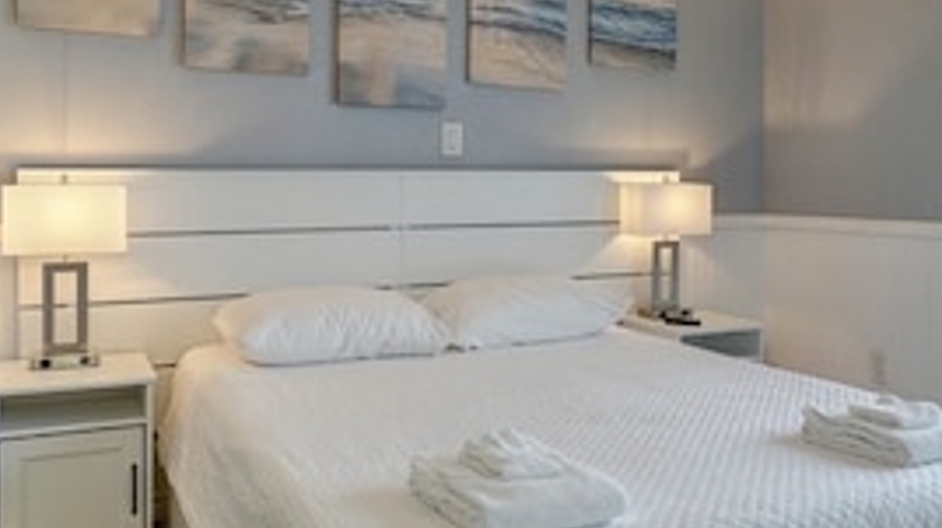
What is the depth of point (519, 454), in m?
1.559
